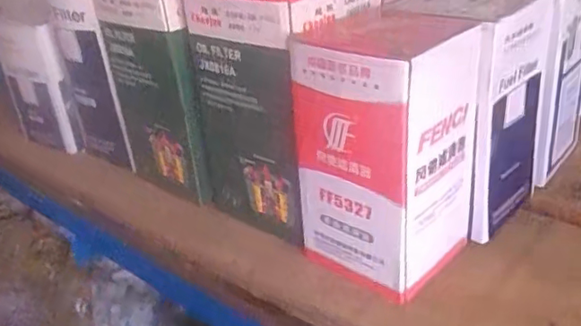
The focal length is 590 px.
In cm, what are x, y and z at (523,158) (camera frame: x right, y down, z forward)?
(16.8, -0.4, 42.6)

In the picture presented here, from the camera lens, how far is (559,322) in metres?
0.343

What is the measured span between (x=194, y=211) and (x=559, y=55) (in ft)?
0.993

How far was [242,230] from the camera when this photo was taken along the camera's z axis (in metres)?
0.452

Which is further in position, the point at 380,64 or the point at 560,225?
the point at 560,225

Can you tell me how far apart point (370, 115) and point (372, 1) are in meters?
0.123

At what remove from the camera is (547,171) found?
1.560ft

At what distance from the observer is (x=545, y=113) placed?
0.439m

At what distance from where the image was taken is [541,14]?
15.12 inches

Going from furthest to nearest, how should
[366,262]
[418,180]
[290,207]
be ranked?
[290,207] > [366,262] > [418,180]

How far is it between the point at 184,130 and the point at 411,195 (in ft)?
0.661

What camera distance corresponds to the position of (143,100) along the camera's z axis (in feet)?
1.575

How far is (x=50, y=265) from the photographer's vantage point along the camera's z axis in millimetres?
1084

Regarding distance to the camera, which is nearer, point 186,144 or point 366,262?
point 366,262

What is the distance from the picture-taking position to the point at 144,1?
42.3 cm

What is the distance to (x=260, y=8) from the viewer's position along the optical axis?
35.2 cm

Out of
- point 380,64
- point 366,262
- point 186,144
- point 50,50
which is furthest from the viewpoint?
point 50,50

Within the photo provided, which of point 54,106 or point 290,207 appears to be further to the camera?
point 54,106

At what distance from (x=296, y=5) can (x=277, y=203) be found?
0.146 m

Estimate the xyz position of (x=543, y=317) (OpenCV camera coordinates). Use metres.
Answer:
(0.149, 0.091, 0.347)

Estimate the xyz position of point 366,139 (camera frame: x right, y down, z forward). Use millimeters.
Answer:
(43, -13, 329)

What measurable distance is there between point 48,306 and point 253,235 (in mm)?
804

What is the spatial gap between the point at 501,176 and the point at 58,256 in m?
0.899
